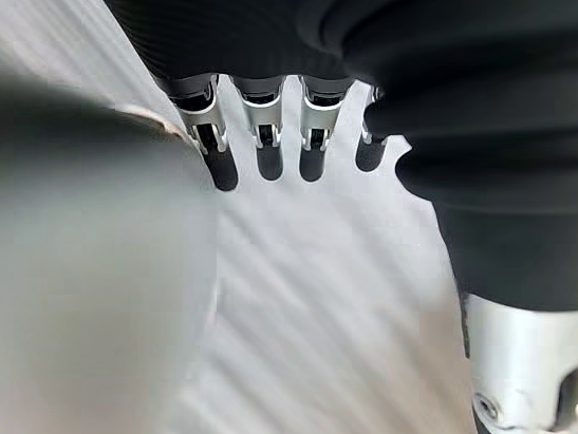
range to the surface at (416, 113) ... 62 mm
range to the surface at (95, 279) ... 135 mm
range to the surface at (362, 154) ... 177 mm
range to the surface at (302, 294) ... 602 mm
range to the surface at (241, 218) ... 582 mm
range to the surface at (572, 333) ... 65 mm
